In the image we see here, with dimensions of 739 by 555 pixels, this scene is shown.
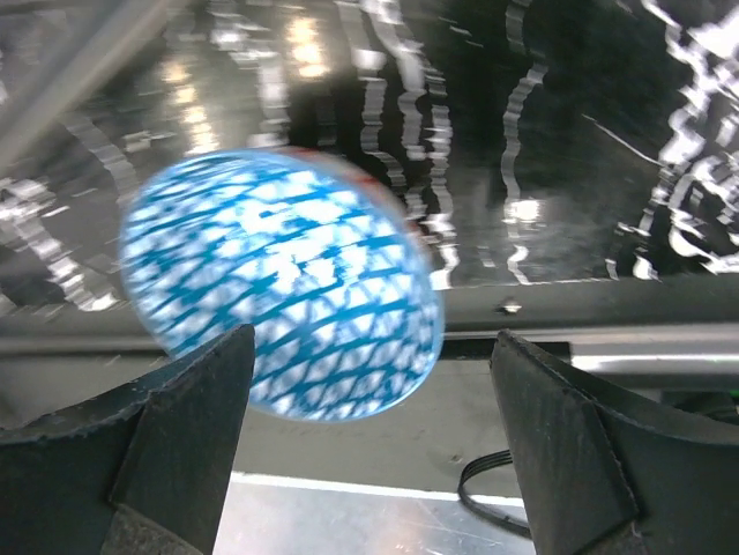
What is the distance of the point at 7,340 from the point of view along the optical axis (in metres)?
0.327

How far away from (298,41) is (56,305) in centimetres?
24.0

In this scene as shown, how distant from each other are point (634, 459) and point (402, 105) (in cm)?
13.9

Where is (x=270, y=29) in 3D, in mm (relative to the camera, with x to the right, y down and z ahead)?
(-37, -91, 162)

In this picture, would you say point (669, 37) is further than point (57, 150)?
No

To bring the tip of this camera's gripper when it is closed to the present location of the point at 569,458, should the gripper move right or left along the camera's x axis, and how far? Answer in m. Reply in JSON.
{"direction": "right", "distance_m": 0.041}

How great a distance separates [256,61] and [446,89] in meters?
0.072

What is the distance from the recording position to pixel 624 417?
0.076 m

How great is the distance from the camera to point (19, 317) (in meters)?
0.305

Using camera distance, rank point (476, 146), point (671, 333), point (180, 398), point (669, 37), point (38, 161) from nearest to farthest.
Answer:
point (180, 398), point (669, 37), point (476, 146), point (671, 333), point (38, 161)

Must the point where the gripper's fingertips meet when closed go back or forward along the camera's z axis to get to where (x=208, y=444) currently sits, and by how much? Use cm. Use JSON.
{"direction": "back", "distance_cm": 3.9}

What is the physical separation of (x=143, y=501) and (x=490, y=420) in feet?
0.669

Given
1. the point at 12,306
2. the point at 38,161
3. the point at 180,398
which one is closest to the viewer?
the point at 180,398

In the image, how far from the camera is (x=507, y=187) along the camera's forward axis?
176 mm

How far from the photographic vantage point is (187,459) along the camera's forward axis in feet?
0.321

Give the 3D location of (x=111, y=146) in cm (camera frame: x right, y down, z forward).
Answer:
(-12.1, -6.3, 20.7)

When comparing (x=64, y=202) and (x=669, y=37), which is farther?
(x=64, y=202)

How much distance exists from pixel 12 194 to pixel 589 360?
12.16 inches

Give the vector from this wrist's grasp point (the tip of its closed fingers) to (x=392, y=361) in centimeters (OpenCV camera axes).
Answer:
(0.9, 1.1, 2.7)

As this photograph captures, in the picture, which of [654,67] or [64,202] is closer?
[654,67]

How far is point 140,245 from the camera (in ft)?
0.543

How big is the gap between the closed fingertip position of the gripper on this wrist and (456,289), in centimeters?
7.5

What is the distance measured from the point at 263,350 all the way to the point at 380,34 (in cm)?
12.9

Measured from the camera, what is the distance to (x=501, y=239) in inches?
7.46

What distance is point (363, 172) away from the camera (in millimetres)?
186

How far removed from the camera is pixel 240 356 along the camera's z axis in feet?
0.447

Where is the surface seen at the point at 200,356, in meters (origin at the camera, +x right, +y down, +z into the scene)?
(-0.044, 0.019, 0.115)
